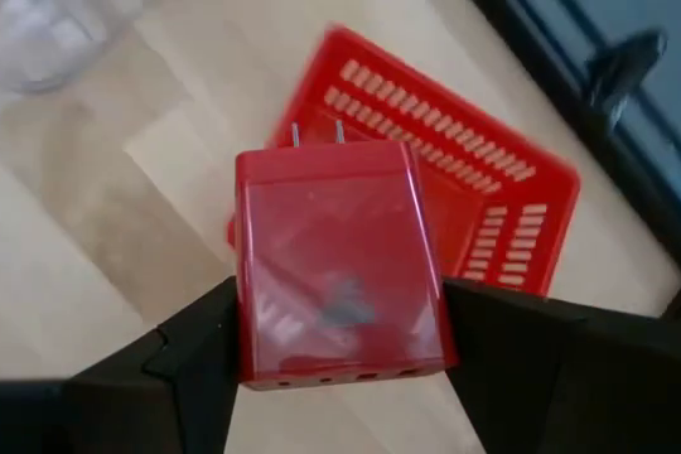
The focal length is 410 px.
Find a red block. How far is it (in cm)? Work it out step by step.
Location: (344, 323)
Edges: (329, 145), (349, 381)
Size in pixels = sqrt((349 - 329)^2 + (381 - 145)^2) = 237 px
Actual size ≈ 5.3 cm
Depth = focal length * actual size / size in pixels = 410 * 5.3 / 237 = 9.2 cm
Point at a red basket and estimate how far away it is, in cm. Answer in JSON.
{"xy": [501, 188], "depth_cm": 24.1}
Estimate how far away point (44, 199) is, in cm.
20.0
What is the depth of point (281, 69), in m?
0.238
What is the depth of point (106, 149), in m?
0.210
